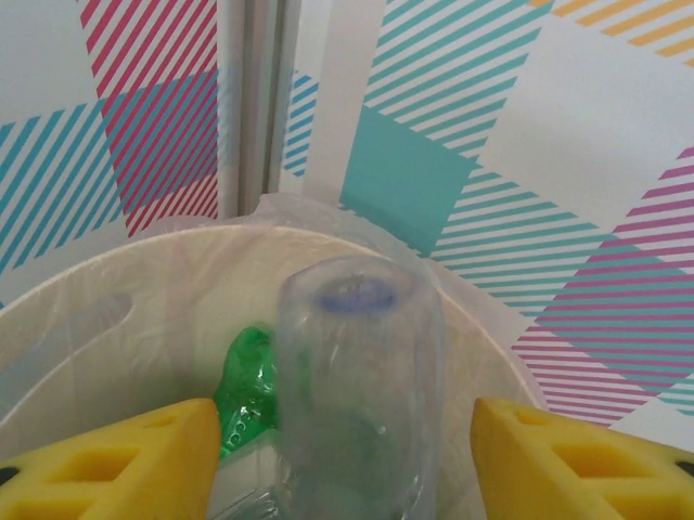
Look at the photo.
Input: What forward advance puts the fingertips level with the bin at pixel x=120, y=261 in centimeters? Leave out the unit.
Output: 12.9
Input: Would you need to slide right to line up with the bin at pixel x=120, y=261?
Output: No.
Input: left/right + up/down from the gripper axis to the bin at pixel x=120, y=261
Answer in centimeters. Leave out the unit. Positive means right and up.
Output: -11.4, -2.4
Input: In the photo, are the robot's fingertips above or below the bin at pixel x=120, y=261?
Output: Below.
